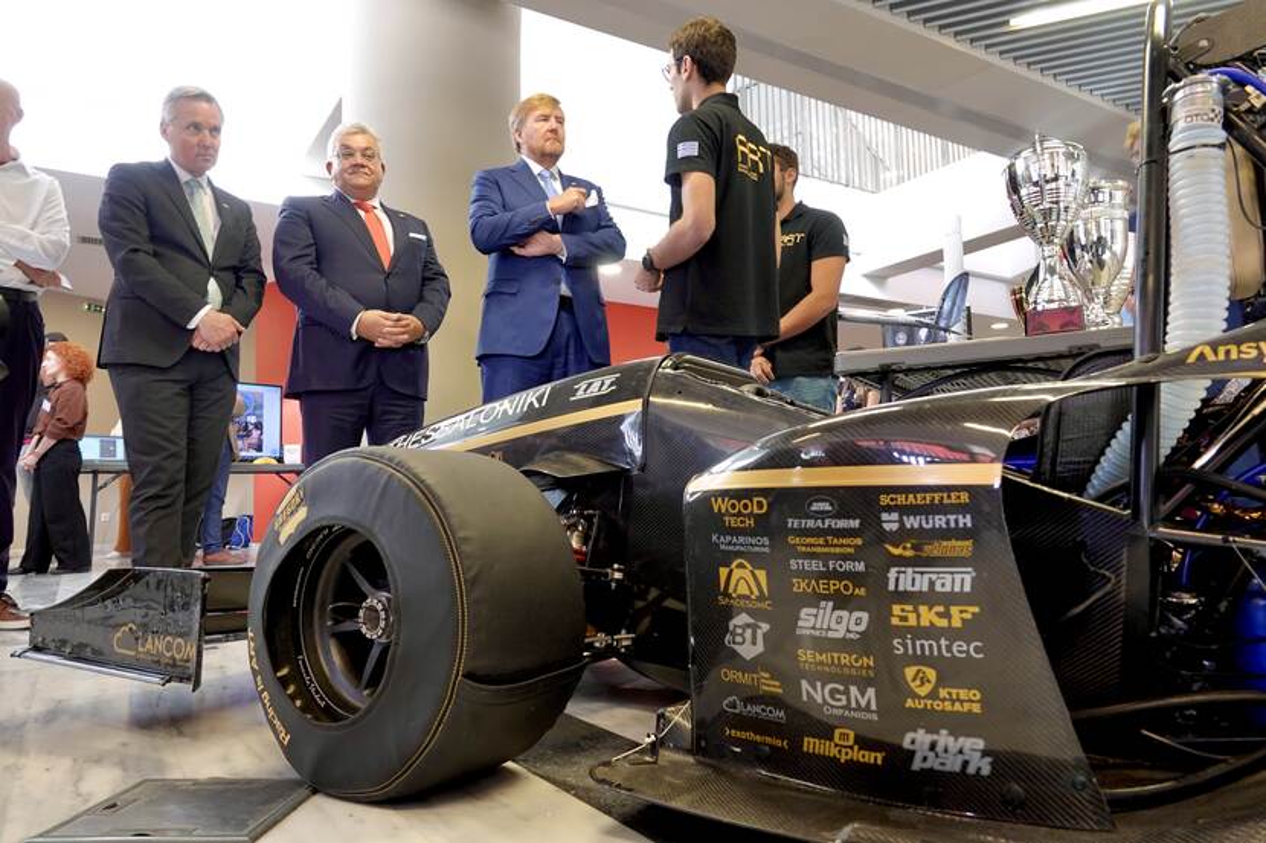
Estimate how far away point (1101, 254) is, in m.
2.432
